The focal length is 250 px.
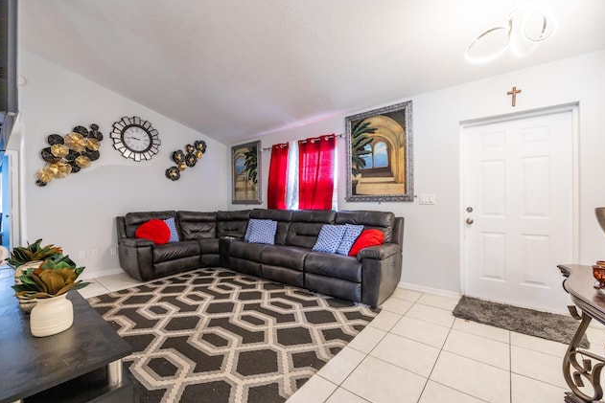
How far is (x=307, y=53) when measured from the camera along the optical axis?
2526 millimetres

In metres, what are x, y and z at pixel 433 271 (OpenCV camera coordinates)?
(1.51, 0.80, 2.91)

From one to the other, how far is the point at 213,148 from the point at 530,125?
486 cm

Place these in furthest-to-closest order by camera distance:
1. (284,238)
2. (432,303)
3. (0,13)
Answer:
(284,238) > (432,303) > (0,13)

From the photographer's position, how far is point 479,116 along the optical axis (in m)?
2.64

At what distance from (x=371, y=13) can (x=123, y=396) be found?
8.99ft

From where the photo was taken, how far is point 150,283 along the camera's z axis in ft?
10.6

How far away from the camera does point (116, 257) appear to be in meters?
3.86

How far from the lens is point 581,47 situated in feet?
6.94

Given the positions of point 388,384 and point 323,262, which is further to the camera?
point 323,262

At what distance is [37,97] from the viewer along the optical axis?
10.7 ft

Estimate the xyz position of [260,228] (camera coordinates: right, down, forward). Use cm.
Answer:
(-66, 42, 396)

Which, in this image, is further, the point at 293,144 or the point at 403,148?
the point at 293,144

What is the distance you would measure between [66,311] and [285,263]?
2129 millimetres

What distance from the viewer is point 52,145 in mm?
3326

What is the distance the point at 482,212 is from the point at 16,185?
571cm

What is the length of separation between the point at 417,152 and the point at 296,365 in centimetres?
256

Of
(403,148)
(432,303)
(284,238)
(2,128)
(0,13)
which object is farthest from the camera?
(284,238)

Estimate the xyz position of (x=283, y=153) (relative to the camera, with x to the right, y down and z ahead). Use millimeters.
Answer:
(-324, -814, 4312)

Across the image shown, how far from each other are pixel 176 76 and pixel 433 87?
3.12m

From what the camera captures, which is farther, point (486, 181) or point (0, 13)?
point (486, 181)

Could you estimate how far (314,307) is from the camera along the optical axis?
2533mm

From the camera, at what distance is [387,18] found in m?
2.04
